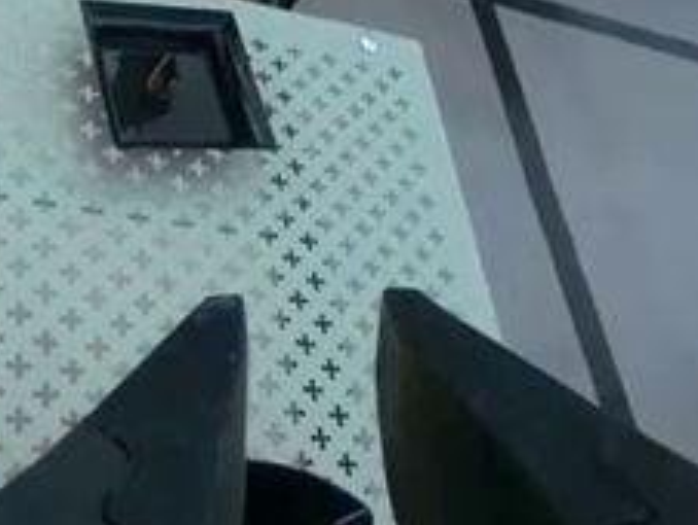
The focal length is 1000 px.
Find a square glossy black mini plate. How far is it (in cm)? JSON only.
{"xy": [171, 57], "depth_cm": 36.3}
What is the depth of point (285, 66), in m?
0.402
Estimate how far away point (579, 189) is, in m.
2.065
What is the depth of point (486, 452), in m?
0.073
